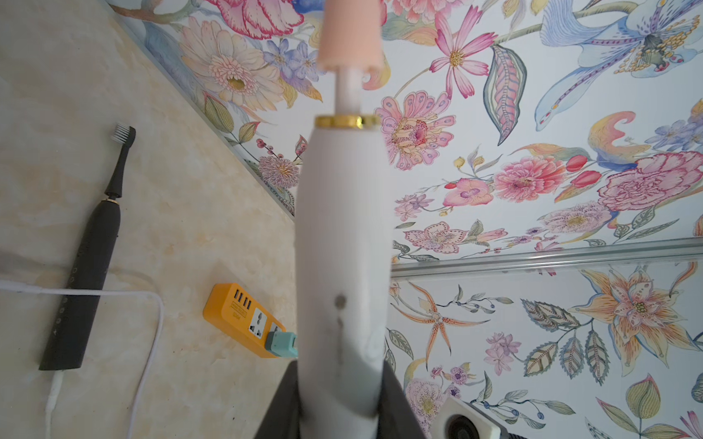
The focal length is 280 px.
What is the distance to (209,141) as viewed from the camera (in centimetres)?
40.8

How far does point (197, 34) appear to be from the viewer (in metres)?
0.34

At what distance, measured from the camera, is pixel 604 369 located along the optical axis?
634mm

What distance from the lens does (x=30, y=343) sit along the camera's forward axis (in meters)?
0.20

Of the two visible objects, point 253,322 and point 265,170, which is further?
point 265,170

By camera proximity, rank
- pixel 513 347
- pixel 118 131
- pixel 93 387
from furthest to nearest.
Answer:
pixel 513 347 > pixel 118 131 > pixel 93 387

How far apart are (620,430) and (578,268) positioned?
0.33 meters

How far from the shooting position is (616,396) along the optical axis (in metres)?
0.61

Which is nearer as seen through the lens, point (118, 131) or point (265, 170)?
point (118, 131)

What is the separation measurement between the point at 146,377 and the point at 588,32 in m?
0.61

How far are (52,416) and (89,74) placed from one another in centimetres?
28.8

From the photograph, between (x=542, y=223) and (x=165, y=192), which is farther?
(x=542, y=223)

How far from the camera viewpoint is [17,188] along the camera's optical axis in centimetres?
20.7

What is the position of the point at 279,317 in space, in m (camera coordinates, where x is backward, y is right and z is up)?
(-0.523, -0.138, -0.174)

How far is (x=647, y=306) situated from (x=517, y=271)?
0.847 feet

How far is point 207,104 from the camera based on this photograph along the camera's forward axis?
420 millimetres

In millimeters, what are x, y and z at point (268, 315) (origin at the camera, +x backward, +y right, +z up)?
(-442, -134, -145)

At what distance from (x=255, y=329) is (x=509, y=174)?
0.51m

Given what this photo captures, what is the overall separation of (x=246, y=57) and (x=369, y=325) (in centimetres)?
39.8

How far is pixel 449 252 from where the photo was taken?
0.80 metres

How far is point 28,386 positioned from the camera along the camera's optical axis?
200 millimetres

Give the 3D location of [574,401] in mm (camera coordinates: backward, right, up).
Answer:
(-623, 482, -370)

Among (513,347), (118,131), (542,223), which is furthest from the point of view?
(513,347)
